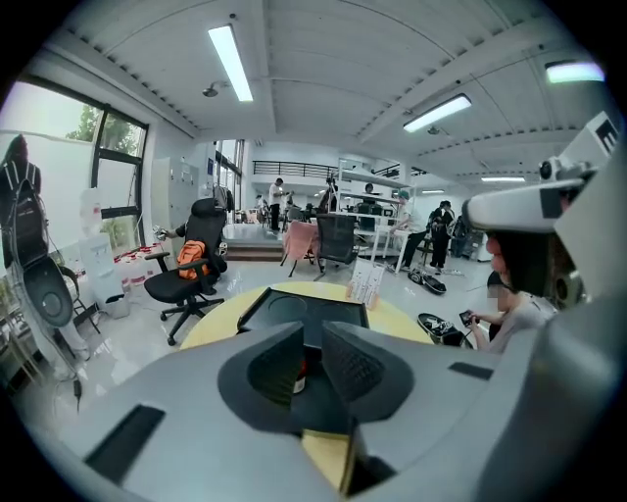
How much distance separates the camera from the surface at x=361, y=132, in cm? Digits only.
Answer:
272.7
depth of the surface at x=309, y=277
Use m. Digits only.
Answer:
2.220
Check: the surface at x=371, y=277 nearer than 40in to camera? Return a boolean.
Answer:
True
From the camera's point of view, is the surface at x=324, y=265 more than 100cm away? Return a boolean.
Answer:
True
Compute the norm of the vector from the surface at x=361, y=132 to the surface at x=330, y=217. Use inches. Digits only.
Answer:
103.0
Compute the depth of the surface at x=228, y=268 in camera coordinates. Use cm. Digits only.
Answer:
227.3
